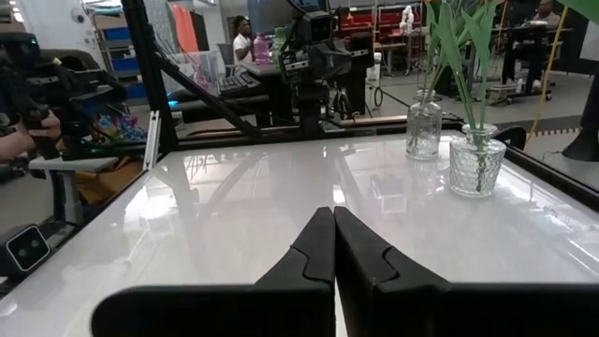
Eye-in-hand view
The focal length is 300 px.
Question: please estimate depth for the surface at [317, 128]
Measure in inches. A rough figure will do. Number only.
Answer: 30

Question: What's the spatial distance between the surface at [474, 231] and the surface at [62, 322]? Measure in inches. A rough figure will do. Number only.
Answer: 18

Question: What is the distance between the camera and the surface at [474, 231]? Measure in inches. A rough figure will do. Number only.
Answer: 15

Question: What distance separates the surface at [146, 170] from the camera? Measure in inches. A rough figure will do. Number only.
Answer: 26

